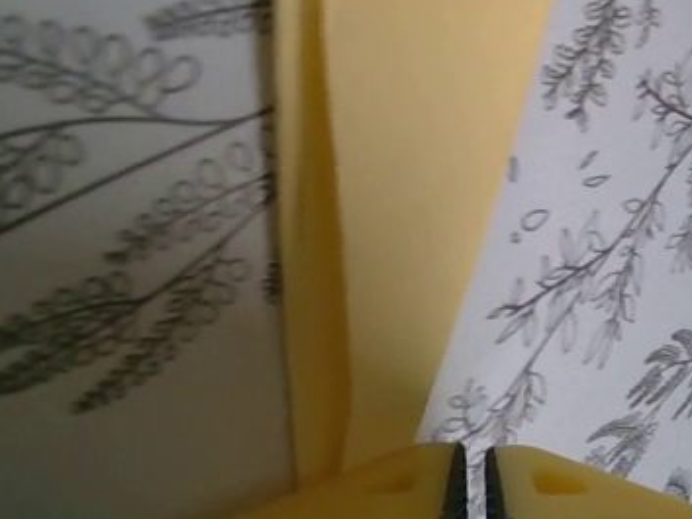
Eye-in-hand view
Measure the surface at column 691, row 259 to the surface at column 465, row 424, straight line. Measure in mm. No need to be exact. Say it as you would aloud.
sixty-two millimetres
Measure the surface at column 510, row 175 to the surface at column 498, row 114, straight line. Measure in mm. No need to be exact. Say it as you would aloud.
ten millimetres
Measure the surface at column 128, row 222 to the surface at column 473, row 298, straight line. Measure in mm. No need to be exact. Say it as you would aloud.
forty-seven millimetres
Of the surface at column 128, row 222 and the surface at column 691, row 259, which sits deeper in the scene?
the surface at column 691, row 259
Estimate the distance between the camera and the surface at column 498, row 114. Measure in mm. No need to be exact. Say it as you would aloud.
eighty-six millimetres
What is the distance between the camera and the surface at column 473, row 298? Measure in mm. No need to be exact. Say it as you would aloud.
ninety-seven millimetres
